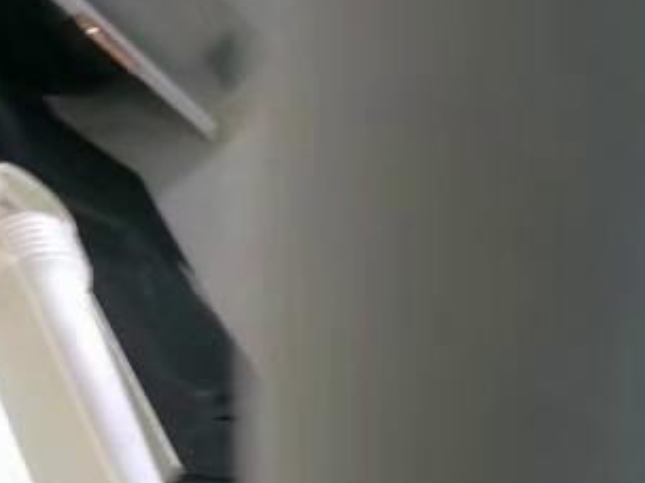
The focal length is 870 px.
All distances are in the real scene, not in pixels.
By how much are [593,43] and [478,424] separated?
0.97 inches

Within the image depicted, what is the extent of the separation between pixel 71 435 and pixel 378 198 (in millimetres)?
311

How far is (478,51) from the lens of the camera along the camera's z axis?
5.0cm

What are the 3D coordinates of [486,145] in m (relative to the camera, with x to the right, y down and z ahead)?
(0.010, -0.006, 0.051)

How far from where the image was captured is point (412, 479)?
58mm

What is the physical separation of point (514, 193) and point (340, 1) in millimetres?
16

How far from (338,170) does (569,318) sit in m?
0.02

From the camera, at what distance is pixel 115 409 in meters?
0.35

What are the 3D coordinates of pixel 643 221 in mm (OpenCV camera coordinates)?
(19, -1, 50)

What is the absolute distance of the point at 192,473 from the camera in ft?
0.27

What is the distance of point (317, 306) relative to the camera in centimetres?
6.0

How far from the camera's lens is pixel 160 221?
0.69 meters

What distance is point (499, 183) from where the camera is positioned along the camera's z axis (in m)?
0.05

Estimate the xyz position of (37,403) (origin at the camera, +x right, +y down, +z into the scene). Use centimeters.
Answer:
(-10.4, 6.1, 33.9)

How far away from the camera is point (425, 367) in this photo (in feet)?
0.18

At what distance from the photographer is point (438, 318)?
0.05 metres

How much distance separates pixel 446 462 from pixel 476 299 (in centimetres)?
1.2
